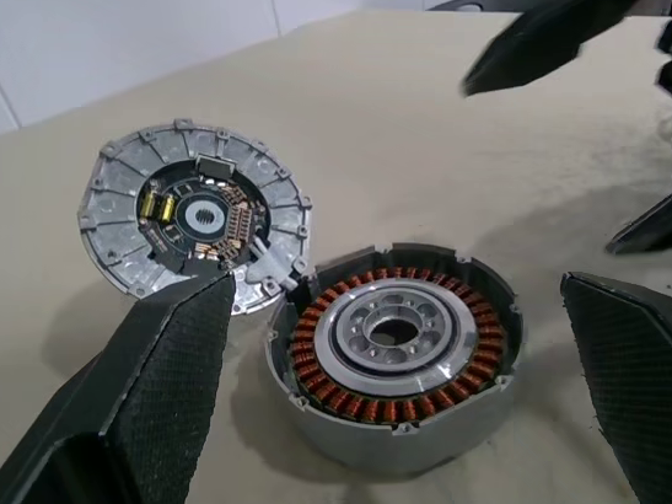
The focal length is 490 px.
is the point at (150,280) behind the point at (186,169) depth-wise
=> no
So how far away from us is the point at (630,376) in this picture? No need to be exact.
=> roughly 8 cm
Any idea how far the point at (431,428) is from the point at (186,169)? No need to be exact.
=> roughly 15 cm
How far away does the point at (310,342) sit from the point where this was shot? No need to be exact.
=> roughly 18 cm
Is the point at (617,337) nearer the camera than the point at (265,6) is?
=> yes
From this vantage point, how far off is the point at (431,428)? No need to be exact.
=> roughly 14 cm
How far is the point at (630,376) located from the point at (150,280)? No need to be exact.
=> roughly 16 cm
